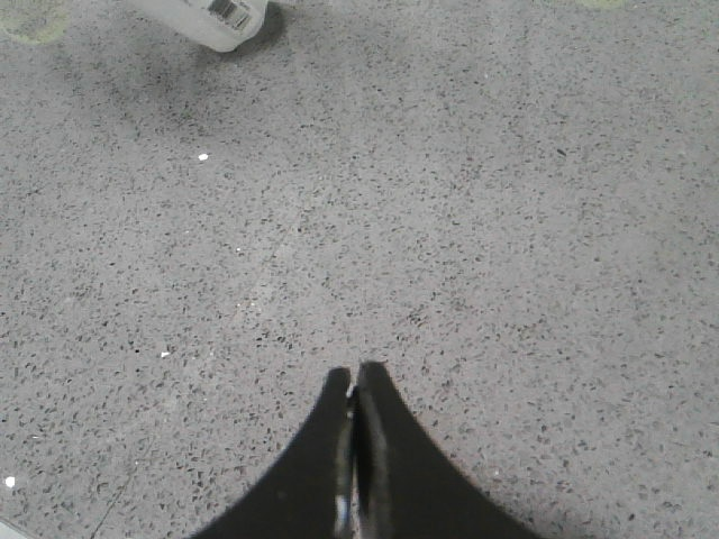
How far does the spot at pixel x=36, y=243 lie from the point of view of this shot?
approximately 0.316 meters
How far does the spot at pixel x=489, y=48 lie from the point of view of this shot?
approximately 0.376 meters
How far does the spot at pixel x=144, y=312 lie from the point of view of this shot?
approximately 0.280 meters
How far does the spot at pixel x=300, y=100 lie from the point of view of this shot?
approximately 0.366 meters
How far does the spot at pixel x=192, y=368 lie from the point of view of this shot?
approximately 0.258 meters
